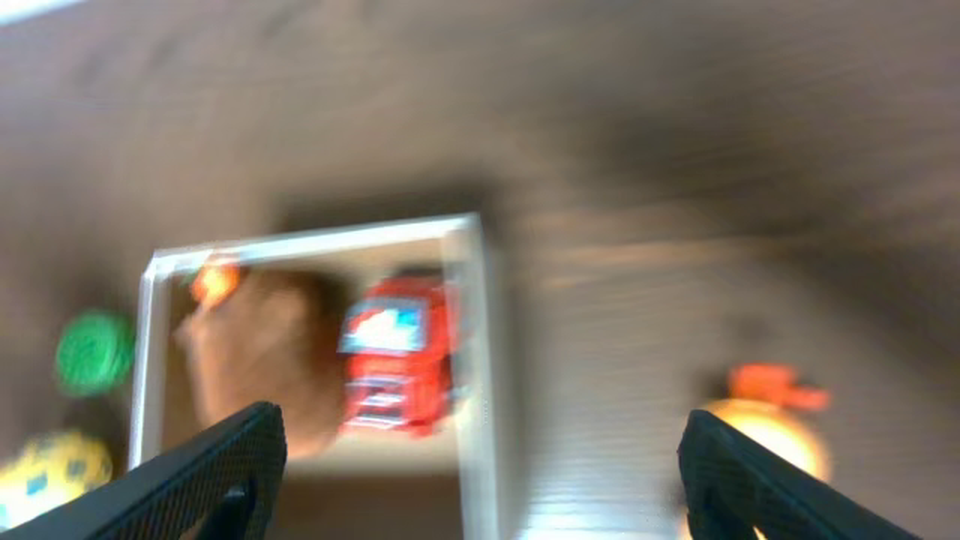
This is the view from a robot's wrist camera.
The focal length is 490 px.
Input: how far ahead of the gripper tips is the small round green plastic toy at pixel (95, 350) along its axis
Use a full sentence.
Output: Measured along the approach axis, the fingertips are short of the small round green plastic toy at pixel (95, 350) by 24.1 cm.
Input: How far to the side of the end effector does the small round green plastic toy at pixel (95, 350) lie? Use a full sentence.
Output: The TCP must translate sideways to align with the small round green plastic toy at pixel (95, 350), by 29.8 cm to the left.
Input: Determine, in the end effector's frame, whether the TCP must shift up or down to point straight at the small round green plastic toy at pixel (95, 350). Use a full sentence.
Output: For pointing at the small round green plastic toy at pixel (95, 350), the required vertical shift in the gripper's own frame is down.
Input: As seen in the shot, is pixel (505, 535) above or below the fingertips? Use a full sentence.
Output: In the shot, pixel (505, 535) is below the fingertips.
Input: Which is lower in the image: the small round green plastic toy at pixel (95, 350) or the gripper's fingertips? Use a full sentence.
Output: The gripper's fingertips are lower in the image.
